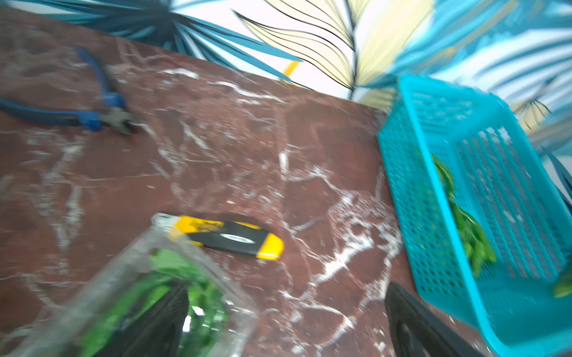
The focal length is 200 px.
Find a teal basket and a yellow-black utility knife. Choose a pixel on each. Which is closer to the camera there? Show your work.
Teal basket: at (447, 120), depth ≈ 41.4 cm
Yellow-black utility knife: at (237, 237), depth ≈ 24.5 cm
Depths: 24.5 < 41.4
Closer to the camera: yellow-black utility knife
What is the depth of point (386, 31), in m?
0.33
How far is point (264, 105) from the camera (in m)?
0.35
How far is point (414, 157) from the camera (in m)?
0.30
